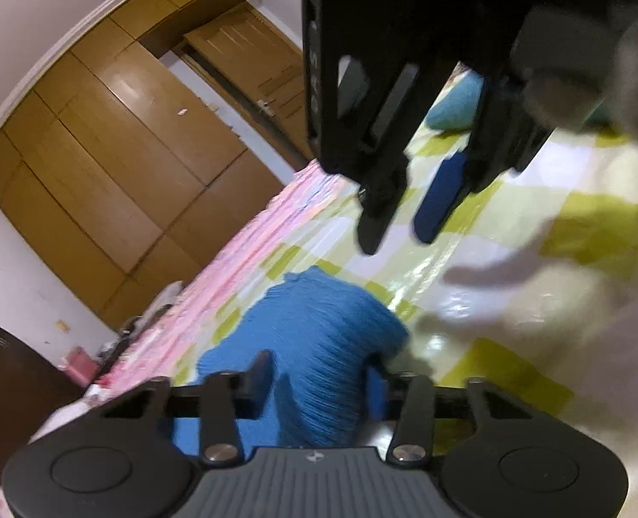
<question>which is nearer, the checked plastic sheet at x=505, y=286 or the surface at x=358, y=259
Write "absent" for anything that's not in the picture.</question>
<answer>The checked plastic sheet at x=505, y=286 is closer.</answer>
